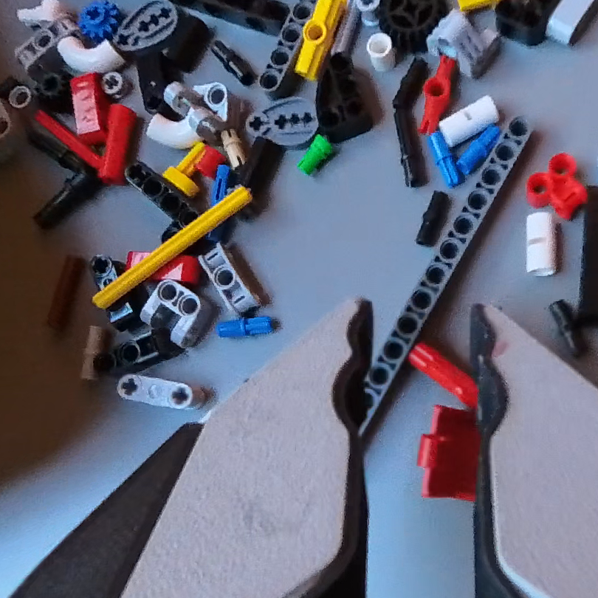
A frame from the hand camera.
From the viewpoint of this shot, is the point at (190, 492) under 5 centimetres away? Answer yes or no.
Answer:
no
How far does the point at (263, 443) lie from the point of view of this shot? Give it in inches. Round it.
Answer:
Roughly 4 inches.
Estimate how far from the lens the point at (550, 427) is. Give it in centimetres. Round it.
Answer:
The camera is 9 centimetres from the point at (550, 427).
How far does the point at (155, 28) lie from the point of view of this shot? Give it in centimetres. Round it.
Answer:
That's 22 centimetres.
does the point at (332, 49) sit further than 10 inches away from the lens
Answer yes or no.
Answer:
no
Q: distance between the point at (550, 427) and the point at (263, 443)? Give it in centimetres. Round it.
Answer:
Looks like 4 centimetres.
